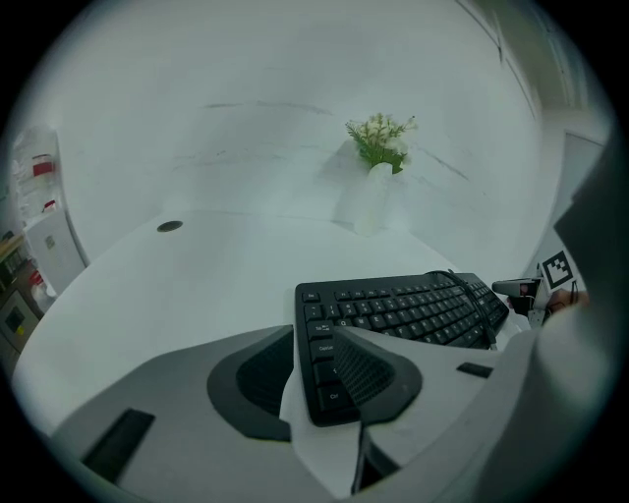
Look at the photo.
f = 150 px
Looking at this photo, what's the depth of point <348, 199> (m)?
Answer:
about 0.441 m
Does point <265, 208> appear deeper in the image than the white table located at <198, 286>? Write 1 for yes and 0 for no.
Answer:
1
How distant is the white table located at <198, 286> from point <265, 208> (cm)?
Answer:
about 29.6 cm
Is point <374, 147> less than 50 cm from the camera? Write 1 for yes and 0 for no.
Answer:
1
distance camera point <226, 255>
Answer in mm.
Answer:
about 247 mm
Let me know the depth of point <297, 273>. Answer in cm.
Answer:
about 24.5 cm
